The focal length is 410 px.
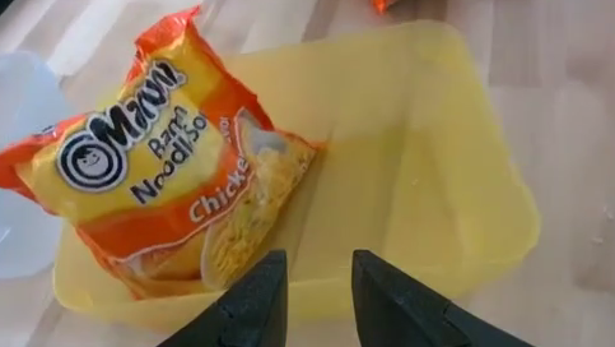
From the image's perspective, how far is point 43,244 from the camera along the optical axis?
0.23 m

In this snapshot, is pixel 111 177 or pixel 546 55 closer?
pixel 111 177

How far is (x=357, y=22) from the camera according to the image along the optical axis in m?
0.32

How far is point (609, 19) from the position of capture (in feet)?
0.93

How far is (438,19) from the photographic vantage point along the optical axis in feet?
1.00

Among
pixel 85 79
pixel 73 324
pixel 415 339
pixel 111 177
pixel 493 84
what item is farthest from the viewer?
pixel 85 79

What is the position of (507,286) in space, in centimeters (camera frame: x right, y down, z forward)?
(9.4, 5.4, 19.8)

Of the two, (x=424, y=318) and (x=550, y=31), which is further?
(x=550, y=31)

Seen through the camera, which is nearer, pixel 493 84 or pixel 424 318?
pixel 424 318

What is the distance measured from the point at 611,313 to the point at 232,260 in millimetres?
171

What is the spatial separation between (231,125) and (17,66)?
277 millimetres

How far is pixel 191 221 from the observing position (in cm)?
17.1

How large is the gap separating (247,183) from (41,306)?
0.477ft

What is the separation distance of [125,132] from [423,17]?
23.8cm

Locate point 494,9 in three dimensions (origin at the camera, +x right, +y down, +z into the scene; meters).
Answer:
(0.131, -0.114, 0.303)

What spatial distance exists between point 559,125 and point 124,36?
1.079 feet

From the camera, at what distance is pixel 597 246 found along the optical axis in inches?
7.98

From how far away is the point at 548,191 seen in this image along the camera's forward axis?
22.2 cm

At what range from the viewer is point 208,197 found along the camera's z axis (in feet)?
0.58

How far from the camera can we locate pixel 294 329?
0.20 meters

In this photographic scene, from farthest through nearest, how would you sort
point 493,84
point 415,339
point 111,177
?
point 493,84, point 111,177, point 415,339

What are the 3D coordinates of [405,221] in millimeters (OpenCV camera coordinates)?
(52, 26, 222)
